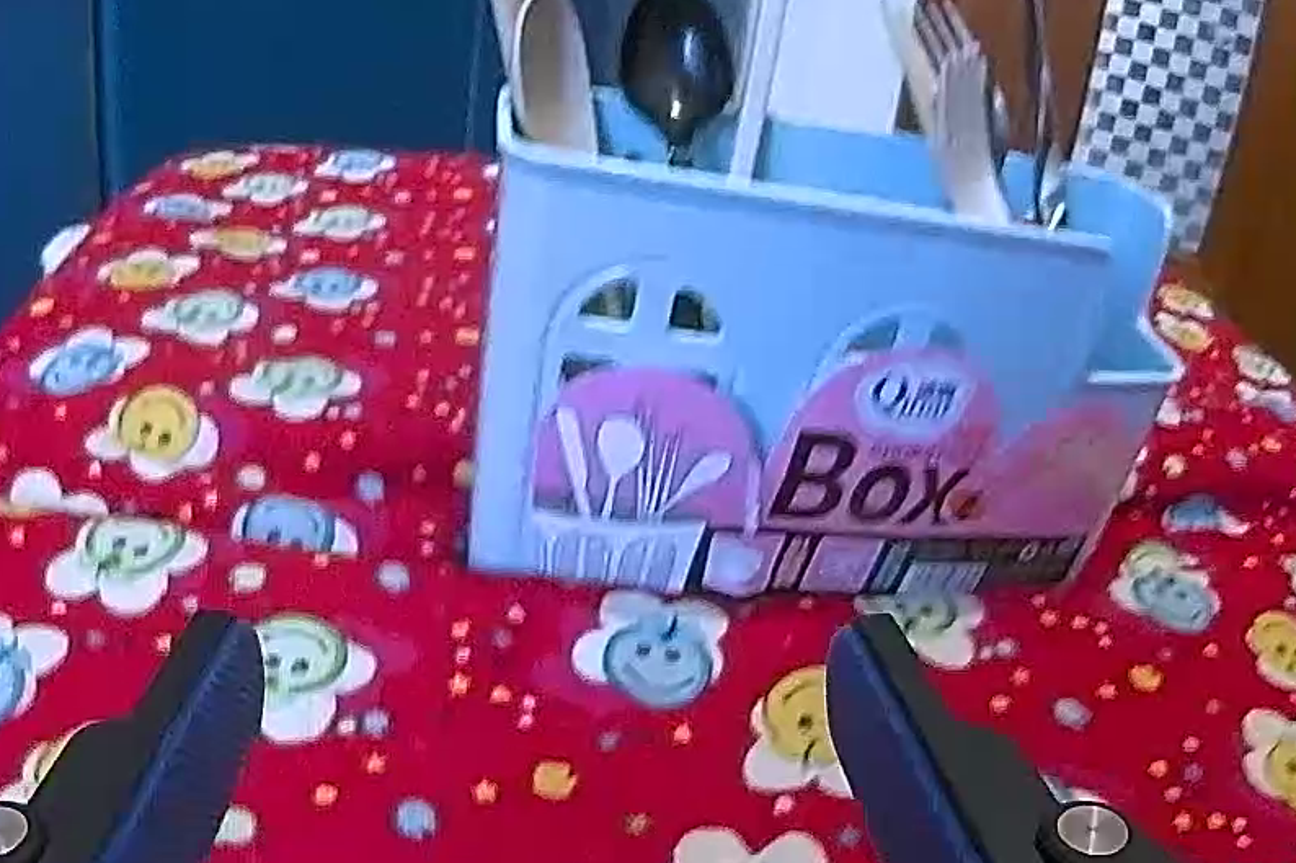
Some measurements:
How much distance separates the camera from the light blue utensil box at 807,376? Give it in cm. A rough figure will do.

It's 22 centimeters away.

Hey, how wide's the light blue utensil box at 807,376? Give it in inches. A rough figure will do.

Around 5 inches, I'd say.

